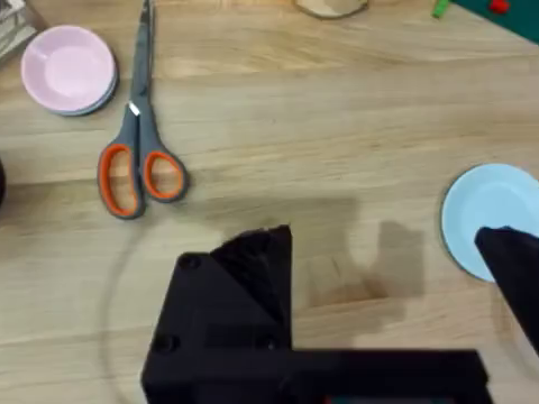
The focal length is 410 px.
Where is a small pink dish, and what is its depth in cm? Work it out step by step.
Position in the image: (72, 69)
Edge pixels: (36, 36), (103, 104)
Apparent size = sqrt((103 - 36)**2 + (104 - 36)**2) = 95 px
Physical size ~ 8.6 cm
Distance from the camera = focal length * physical size / apparent size = 410 * 8.6 / 95 = 37.1 cm
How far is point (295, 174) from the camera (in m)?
0.39
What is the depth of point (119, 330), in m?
0.36
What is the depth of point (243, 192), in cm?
38.5
